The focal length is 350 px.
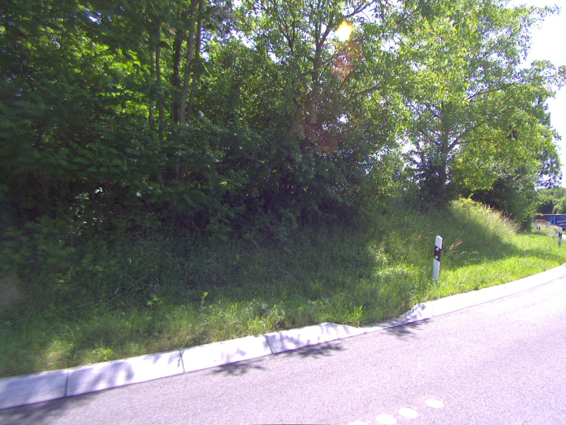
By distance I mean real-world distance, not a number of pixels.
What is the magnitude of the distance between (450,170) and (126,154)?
14832 mm

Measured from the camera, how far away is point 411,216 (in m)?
13.8

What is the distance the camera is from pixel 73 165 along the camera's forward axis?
19.7ft

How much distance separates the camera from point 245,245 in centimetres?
842

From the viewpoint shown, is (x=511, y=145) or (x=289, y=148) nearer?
(x=289, y=148)

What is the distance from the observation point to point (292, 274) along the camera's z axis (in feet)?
26.2

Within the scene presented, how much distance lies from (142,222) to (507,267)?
349 inches

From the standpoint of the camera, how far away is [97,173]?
6300mm

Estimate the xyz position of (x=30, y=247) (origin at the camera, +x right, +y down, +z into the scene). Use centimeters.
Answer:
(-463, 61, 653)

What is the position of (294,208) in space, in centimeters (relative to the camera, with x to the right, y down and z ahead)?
(30, -10, 905)

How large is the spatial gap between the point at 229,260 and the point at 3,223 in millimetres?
4255

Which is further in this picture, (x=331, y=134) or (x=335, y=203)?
(x=335, y=203)

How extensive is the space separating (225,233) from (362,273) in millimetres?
3488

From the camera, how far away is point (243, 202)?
1038 centimetres

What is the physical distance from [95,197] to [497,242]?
665 inches

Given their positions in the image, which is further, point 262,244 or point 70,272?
point 262,244

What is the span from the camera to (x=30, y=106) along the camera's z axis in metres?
5.56

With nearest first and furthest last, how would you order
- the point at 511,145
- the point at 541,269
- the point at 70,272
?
the point at 70,272 < the point at 541,269 < the point at 511,145

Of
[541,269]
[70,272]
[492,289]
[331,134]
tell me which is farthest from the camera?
[541,269]

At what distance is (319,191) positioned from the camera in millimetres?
9452

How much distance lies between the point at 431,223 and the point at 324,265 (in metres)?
7.88

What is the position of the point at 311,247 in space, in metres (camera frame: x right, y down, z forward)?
(0.77, 0.89, 9.34)

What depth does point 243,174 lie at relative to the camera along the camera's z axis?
866 centimetres
